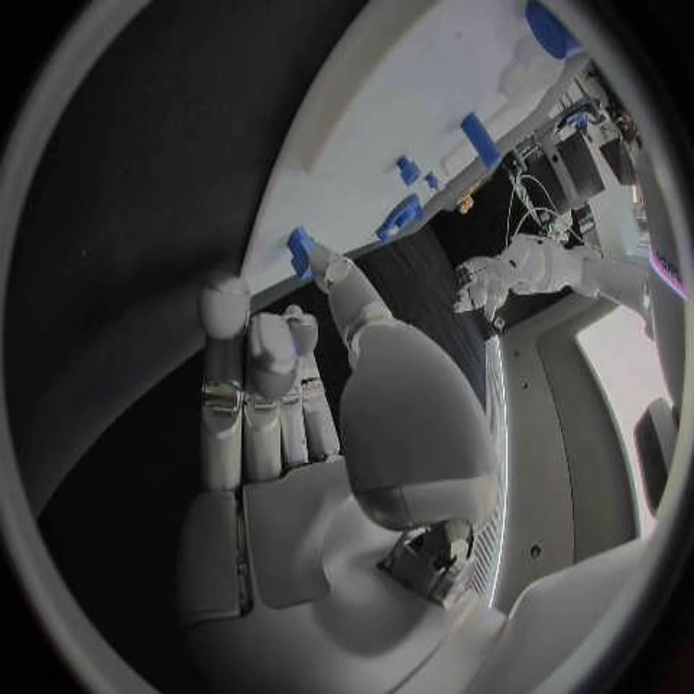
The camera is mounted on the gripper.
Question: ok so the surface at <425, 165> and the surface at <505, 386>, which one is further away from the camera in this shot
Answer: The surface at <505, 386>

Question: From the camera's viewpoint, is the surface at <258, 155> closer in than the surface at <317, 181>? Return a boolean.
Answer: True

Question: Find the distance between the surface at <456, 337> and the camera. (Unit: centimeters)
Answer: 168 centimetres

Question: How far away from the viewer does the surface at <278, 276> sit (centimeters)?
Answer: 18 centimetres

